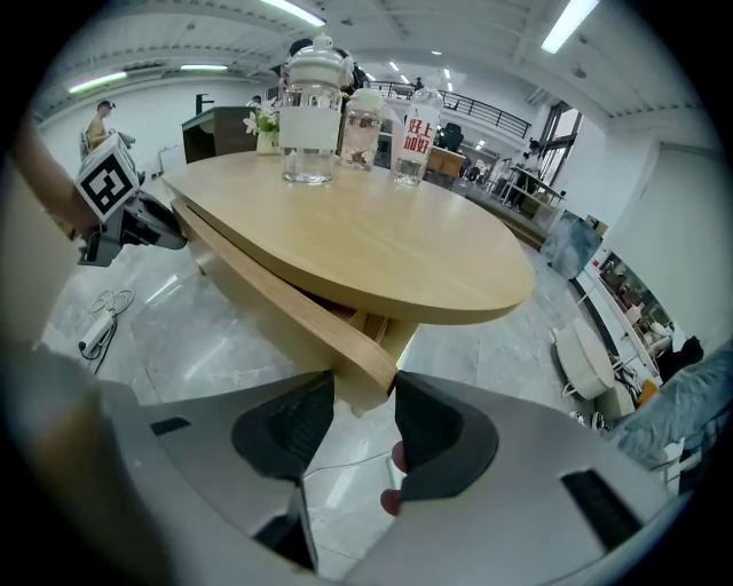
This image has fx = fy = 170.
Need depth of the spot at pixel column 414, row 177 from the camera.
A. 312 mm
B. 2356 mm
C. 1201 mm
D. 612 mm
A

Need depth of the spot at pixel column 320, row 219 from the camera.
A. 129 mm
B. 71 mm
A

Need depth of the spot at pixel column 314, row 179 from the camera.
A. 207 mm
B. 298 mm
A

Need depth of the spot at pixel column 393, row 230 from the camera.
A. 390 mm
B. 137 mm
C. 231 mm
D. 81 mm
B

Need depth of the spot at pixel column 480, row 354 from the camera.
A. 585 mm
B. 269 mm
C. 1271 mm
A

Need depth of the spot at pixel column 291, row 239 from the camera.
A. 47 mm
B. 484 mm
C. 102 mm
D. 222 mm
C

